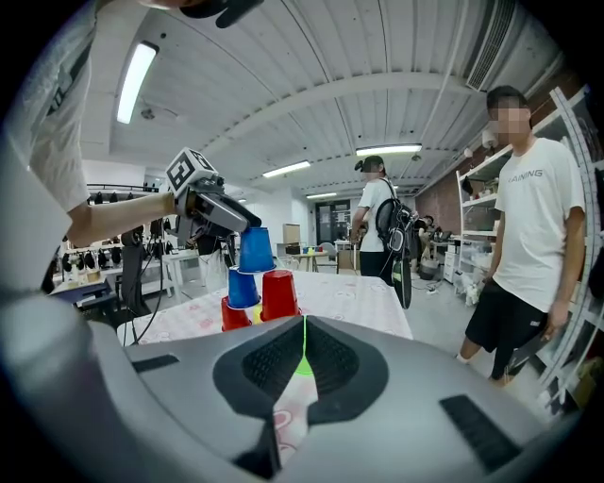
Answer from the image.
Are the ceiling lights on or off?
The ceiling lights are on.
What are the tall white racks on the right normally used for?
Storing things
What's the depth to the point at column 279, row 293? Roughly is fine.
about 0.2m
depth of the spot at pixel column 192, row 134
Roughly is fine.
about 1.8m
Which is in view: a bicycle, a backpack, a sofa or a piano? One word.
Backpack
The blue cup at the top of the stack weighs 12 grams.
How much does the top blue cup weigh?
12 grams
